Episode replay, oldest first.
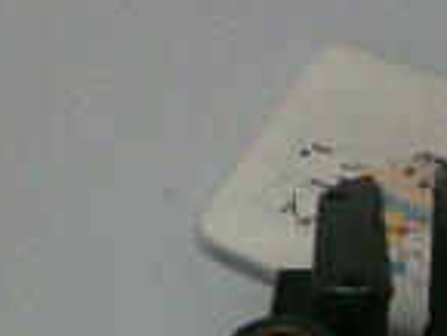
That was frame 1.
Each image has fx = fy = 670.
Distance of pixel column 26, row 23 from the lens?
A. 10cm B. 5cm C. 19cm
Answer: C.
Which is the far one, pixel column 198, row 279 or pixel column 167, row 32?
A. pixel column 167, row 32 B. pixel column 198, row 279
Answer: A.
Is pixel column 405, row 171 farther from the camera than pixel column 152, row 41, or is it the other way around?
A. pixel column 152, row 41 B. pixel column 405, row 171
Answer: A.
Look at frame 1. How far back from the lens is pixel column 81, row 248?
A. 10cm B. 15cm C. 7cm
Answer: B.
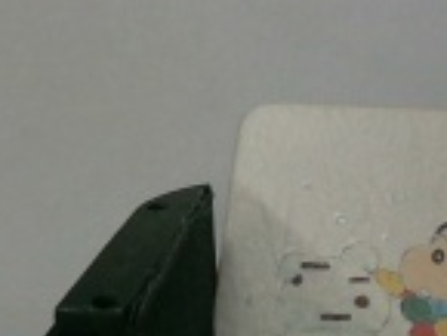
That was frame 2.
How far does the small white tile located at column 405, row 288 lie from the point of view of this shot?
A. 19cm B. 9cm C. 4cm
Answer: B.
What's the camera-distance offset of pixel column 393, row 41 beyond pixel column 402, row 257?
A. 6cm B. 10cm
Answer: B.
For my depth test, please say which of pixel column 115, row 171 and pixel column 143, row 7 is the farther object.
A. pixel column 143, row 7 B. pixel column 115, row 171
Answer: A.
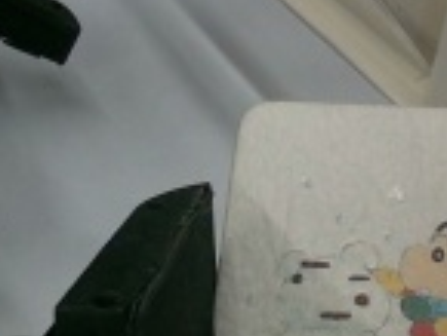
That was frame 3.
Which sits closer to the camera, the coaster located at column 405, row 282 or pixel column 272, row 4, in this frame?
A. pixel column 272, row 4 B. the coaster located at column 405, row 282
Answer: B.
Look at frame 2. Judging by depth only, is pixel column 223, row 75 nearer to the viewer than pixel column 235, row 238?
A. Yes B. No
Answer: B.
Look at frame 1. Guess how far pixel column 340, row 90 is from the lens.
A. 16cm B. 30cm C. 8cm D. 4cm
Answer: A.
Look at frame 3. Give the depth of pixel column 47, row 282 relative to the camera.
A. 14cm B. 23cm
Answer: B.
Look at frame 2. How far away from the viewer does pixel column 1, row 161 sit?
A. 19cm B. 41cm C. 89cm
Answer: A.
